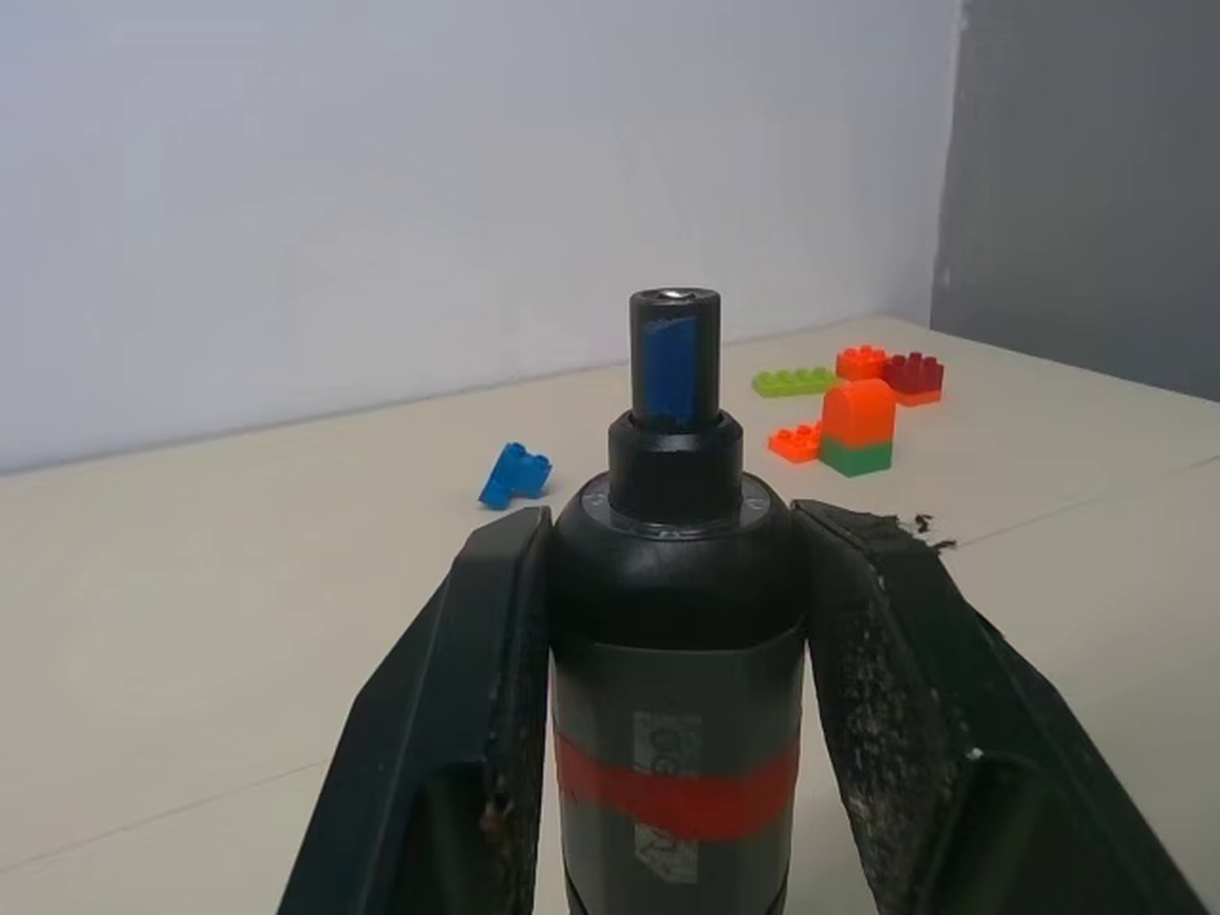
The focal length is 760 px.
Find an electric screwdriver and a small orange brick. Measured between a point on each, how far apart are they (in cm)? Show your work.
Electric screwdriver: at (668, 609), depth ≈ 8.3 cm
Small orange brick: at (797, 443), depth ≈ 47.7 cm
Offset across the image ≈ 11.5 cm
Depth offset = 47.7 - 8.3 = 39.4 cm
Total distance = √(offset across the image² + depth offset²) = √(11.5² + 39.4²) = 41.0 cm
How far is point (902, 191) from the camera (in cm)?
78.1
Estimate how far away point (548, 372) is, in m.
0.676
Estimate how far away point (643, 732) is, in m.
0.087
